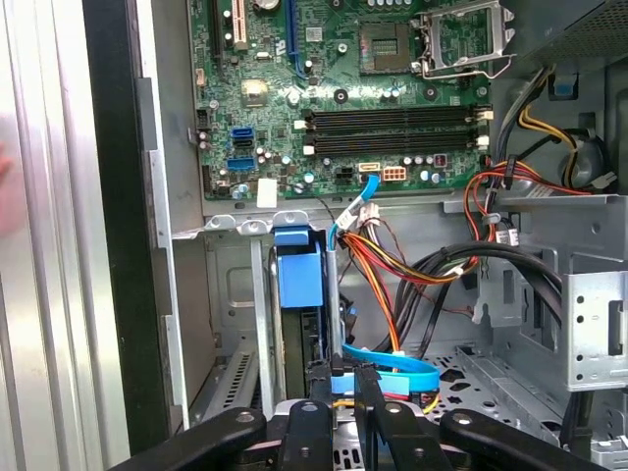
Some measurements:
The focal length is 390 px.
the spot at pixel (223, 42) depth (from camera) (cm): 32
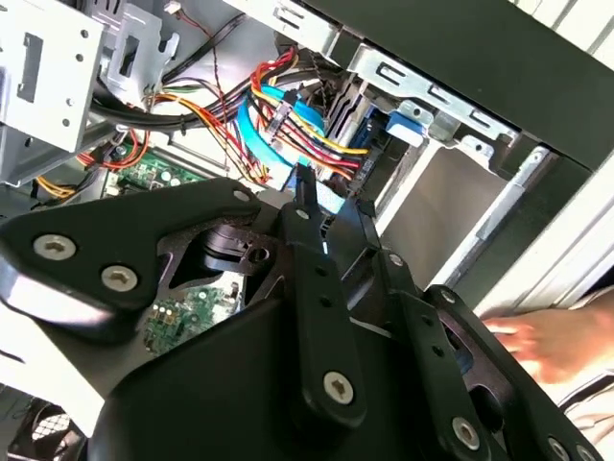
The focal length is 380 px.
the spot at pixel (29, 119) depth (from camera) (cm): 17
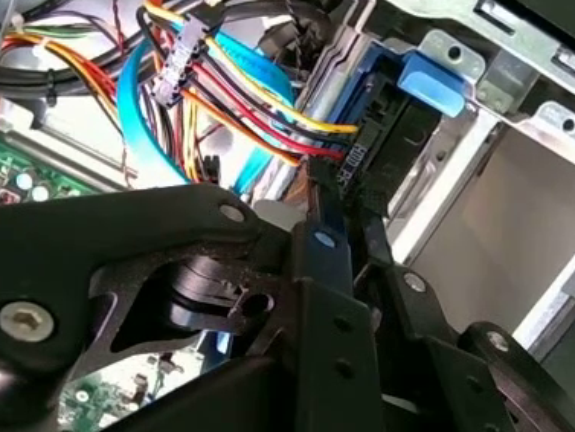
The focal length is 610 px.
the spot at pixel (134, 269) depth (from camera) (cm): 9
